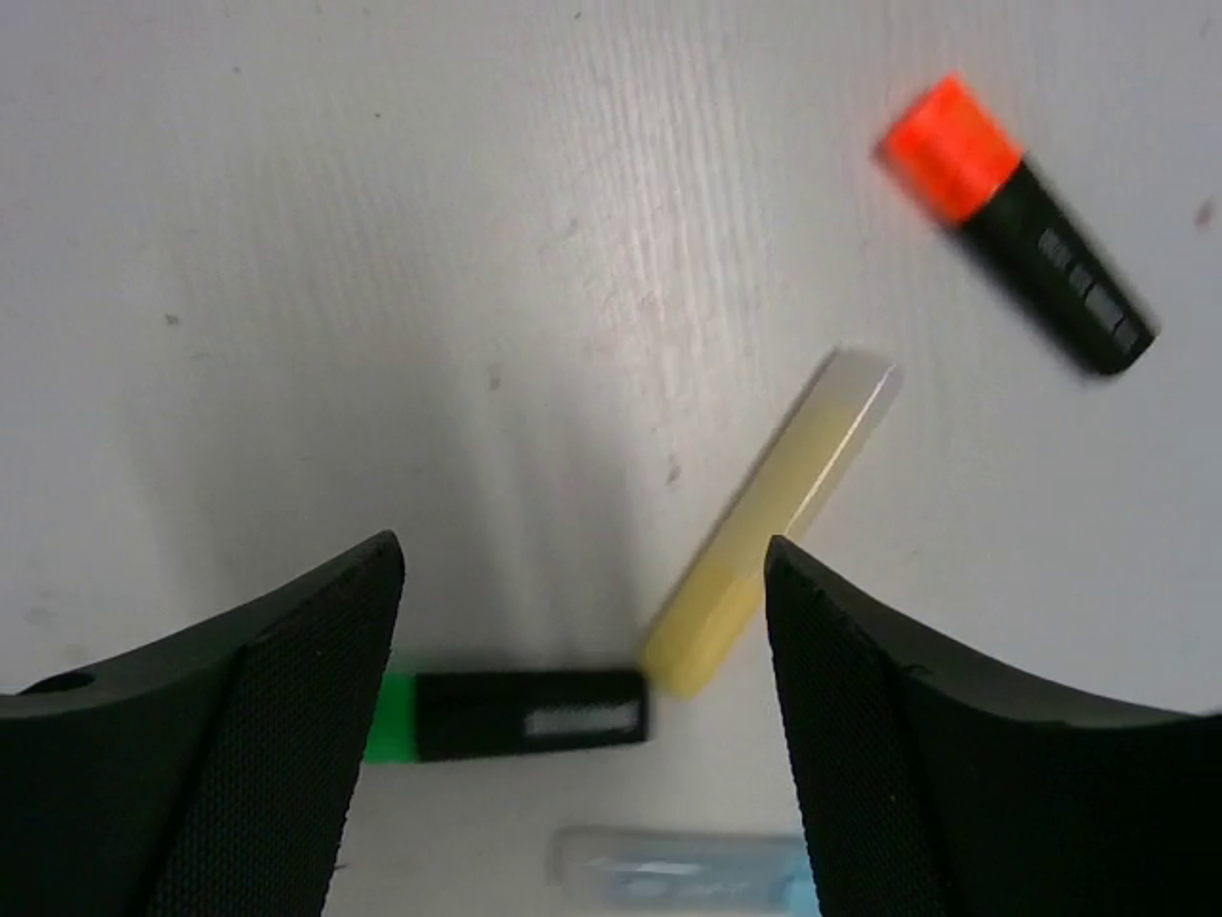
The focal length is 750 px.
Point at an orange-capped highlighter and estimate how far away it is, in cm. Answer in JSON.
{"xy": [1012, 220], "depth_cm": 21.6}
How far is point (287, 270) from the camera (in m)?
0.21
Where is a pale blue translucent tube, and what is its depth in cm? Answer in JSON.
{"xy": [678, 864], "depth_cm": 23.9}
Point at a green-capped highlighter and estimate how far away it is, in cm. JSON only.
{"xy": [506, 711], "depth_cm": 22.3}
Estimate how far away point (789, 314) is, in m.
0.23
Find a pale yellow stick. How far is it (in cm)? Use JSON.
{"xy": [774, 516], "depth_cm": 22.3}
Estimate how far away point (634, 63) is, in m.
0.21
